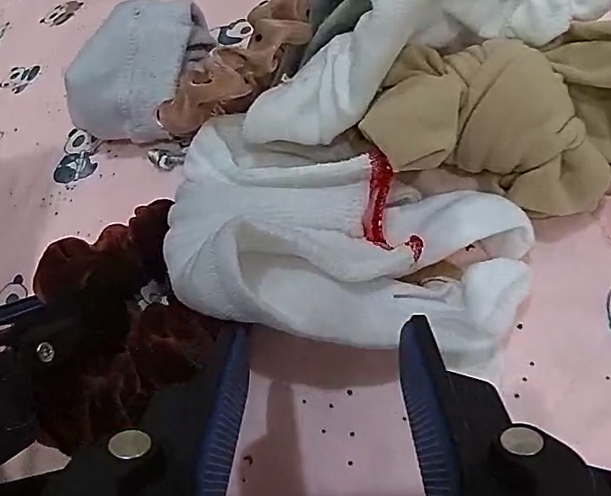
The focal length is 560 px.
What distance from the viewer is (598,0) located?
5.42 inches

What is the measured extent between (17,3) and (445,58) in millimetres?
388

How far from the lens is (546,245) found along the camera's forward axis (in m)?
0.153

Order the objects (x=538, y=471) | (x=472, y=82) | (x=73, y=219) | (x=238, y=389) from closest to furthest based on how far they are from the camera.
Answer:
(x=538, y=471)
(x=238, y=389)
(x=472, y=82)
(x=73, y=219)

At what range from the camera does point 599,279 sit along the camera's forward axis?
0.143 m

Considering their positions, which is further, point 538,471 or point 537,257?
point 537,257

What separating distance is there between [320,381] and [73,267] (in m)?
0.077

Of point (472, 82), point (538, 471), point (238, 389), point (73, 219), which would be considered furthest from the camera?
point (73, 219)

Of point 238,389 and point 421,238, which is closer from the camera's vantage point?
point 238,389

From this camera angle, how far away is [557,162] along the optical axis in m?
0.138

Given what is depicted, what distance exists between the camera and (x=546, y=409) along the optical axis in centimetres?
12.9

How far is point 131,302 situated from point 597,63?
0.149 meters

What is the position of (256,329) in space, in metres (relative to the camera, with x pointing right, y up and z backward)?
(-0.014, -0.024, -0.165)

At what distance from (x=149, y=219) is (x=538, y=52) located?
0.124 metres

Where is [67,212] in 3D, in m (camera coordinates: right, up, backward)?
(-0.097, 0.013, -0.214)

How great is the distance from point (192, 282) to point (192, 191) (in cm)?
3.4

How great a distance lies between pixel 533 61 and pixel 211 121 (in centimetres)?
9.5

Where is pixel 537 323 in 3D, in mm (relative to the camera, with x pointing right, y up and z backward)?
(63, -21, -142)

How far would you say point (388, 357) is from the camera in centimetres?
14.9

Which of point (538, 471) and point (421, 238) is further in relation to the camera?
point (421, 238)

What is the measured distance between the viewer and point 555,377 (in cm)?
13.3

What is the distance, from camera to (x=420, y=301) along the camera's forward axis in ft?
0.451

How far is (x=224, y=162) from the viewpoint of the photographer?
0.526ft
